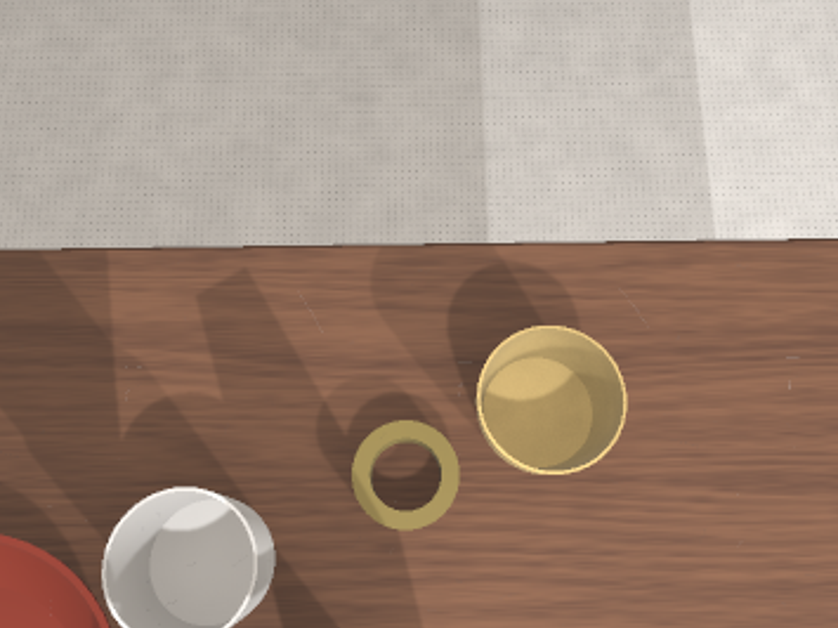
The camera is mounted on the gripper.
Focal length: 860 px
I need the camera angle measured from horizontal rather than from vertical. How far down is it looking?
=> 76°.
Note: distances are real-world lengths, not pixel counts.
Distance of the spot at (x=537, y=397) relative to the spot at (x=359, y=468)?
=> 0.089 metres.
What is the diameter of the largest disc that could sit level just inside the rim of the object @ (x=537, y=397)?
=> 0.060 metres.
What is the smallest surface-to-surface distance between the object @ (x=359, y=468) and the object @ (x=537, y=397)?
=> 0.015 metres.
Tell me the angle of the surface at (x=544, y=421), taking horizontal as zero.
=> 0°.
